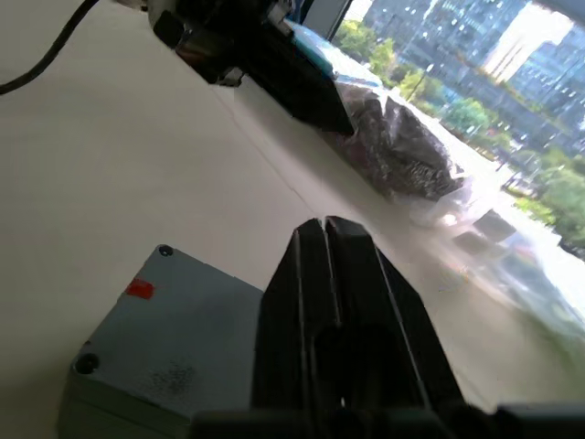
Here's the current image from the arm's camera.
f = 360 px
Relative to the camera, the surface at (x=419, y=306) sits at a depth of 67 millimetres.
Relative to the camera, the surface at (x=228, y=67) sits at a depth of 192 millimetres.
From the viewpoint of this photo, the surface at (x=448, y=371) is 61 millimetres away.
The actual distance between the surface at (x=276, y=15) and the surface at (x=419, y=306) is close to 163 millimetres.
The distance between the lens and the surface at (x=276, y=15) is 176 millimetres.
The image puts the surface at (x=480, y=277) at a depth of 483 millimetres.
